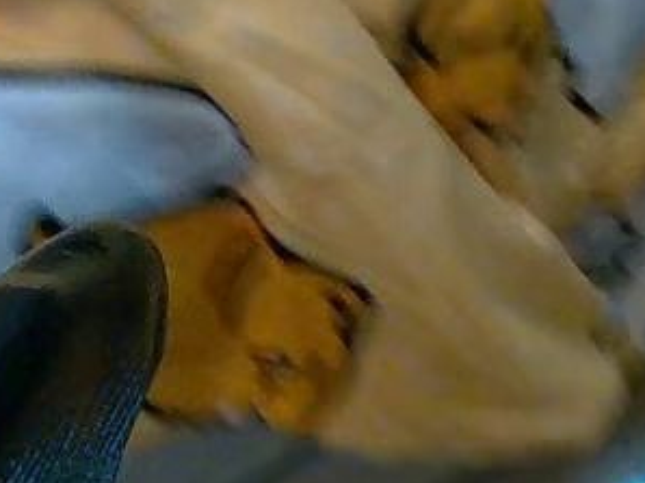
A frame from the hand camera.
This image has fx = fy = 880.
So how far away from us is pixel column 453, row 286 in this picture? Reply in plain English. Maybe 350 mm.
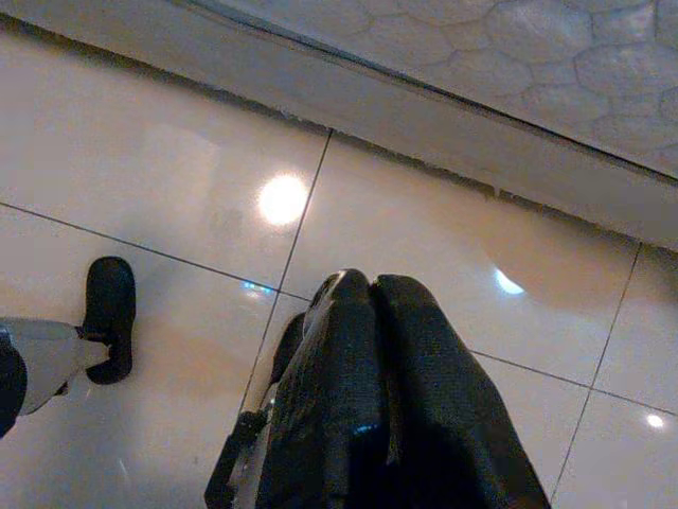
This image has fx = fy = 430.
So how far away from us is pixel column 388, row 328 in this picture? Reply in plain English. Maybe 74 mm.
